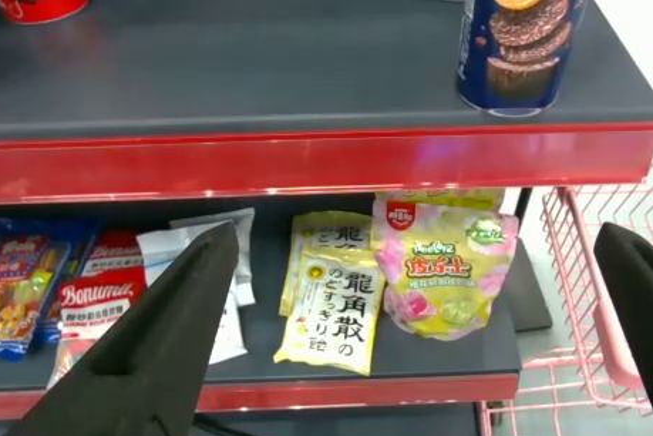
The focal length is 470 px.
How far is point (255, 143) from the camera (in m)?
0.292
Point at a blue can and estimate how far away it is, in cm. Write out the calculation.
Position in the image: (517, 29)
Opposite edges: (460, 56), (568, 56)
Size in pixels = 568 − 460 = 108 px
Physical size ≈ 6.1 cm
Distance from the camera = focal length × physical size / size in pixels = 470 × 6.1 / 108 = 26.5 cm
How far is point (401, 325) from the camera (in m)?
0.660
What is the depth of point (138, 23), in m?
0.382
